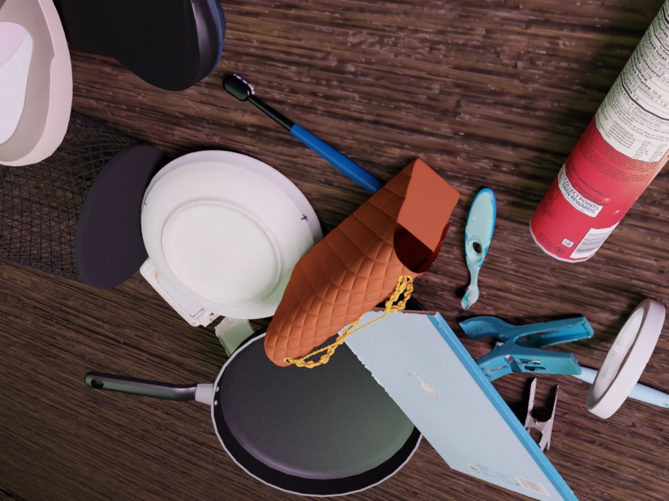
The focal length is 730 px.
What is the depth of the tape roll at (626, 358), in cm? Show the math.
Edge pixels: (657, 301), (597, 416)
True size across the line of sight: about 9.4 cm
Size in the image = sqrt((657 - 597)^2 + (416 - 301)^2) = 130 px
Distance from the camera = focal length * true size / size in the image = 730 * 9.4 / 130 = 52.8 cm
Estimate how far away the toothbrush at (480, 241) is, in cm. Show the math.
Edge pixels: (488, 188), (463, 309)
True size across the line of sight: about 9.9 cm
Size in the image = sqrt((488 - 463)^2 + (309 - 188)^2) = 124 px
Distance from the camera = focal length * true size / size in the image = 730 * 9.9 / 124 = 58.3 cm
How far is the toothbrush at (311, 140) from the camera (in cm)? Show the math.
Edge pixels: (224, 76), (376, 191)
True size across the line of sight: about 15.4 cm
Size in the image = sqrt((376 - 224)^2 + (191 - 76)^2) = 191 px
Distance from the camera = focal length * true size / size in the image = 730 * 15.4 / 191 = 58.9 cm
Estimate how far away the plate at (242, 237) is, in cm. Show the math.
Edge pixels: (142, 235), (322, 235)
True size across the line of sight: about 16.9 cm
Size in the image = 322 - 142 = 180 px
Distance from the camera = focal length * true size / size in the image = 730 * 16.9 / 180 = 68.5 cm
